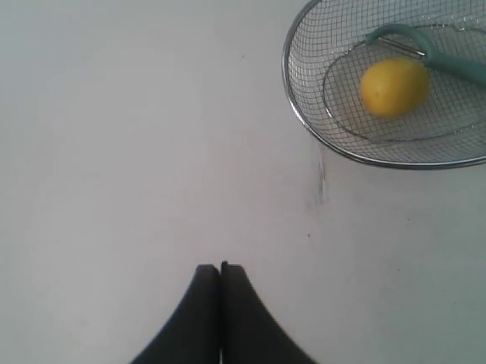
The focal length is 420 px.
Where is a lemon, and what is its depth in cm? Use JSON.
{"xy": [394, 86], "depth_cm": 38.8}
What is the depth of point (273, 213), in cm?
42.4
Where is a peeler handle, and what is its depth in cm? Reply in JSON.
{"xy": [472, 71], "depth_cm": 42.4}
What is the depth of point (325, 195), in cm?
42.7
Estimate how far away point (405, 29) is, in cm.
44.3
